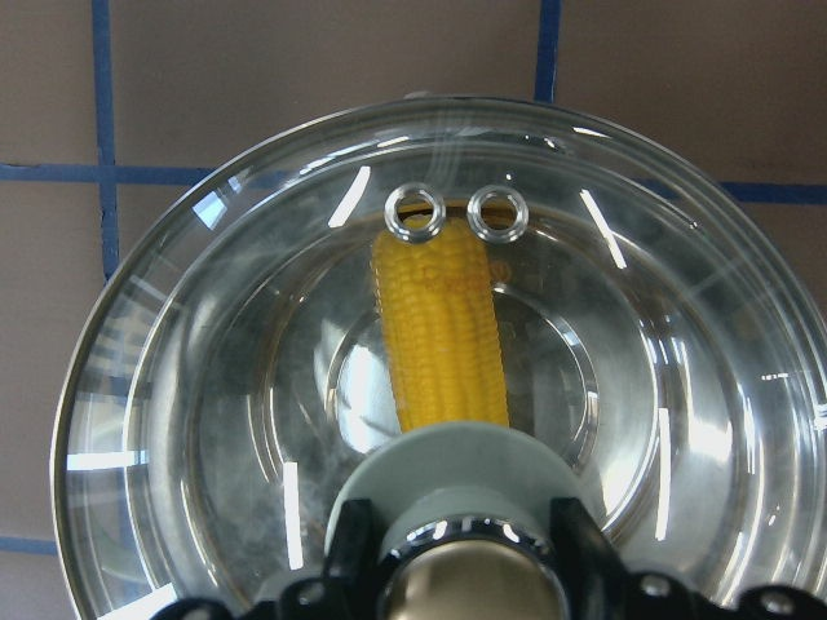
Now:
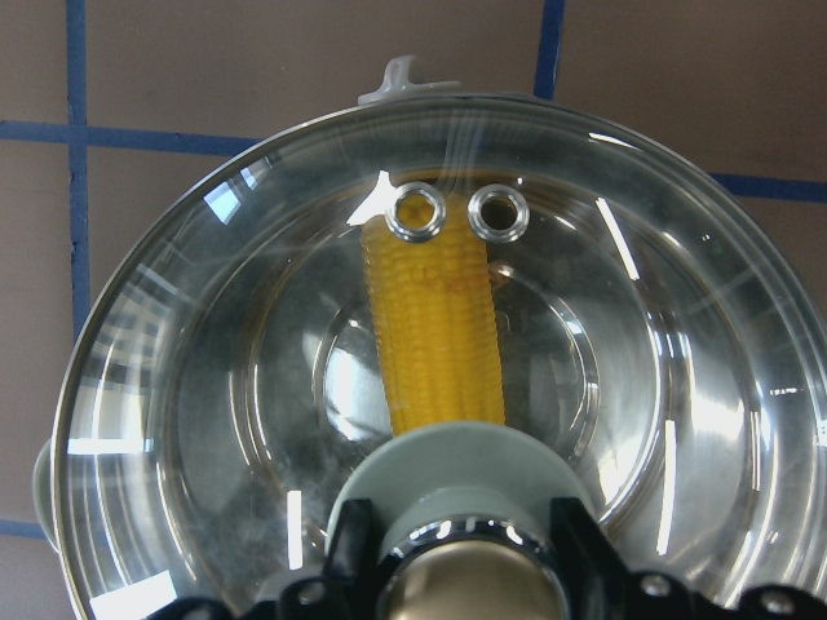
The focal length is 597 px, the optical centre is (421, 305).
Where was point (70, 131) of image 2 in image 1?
[100, 171]
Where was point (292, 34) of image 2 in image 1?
[304, 70]
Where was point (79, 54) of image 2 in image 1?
[106, 100]
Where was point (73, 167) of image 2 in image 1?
[103, 204]
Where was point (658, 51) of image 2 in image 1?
[653, 67]
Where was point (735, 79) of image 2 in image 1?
[730, 90]
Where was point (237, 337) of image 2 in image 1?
[263, 358]
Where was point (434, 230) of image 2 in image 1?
moved
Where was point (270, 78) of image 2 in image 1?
[285, 112]
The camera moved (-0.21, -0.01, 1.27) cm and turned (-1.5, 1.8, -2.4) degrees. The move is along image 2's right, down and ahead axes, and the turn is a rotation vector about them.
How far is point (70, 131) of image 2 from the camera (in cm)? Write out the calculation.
Same point in image 1: (100, 171)
Lens distortion: small
With the camera's turn undone = (100, 171) rotated by (1.5, -1.8, 2.4) degrees = (80, 138)
Disparity in x = 80 − 70 = 10 px
Pixels from centre = 80 − 421 = -341 px
Depth = (focal length × move right − pixels from centre × move ahead) / disparity = (597 × (-0.21) − (-341) × 1.27) / 10 = (-125.37 − (-433.07)) / 10 = 307.7 / 10 = 30.8 cm
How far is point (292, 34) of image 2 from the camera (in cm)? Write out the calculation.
Same point in image 1: (304, 70)
Lens distortion: small
With the camera's turn undone = (304, 70) rotated by (1.5, -1.8, 2.4) degrees = (293, 45)
Disparity in y = 45 − 34 = 11 px
Pixels from centre = 45 − 305 = -260 px
Depth = (focal length × move down − pixels from centre × move ahead) / disparity = (597 × (-0.01) − (-260) × 1.27) / 11 = (-5.97 − (-330.2)) / 11 = 324.23 / 11 = 29.5 cm
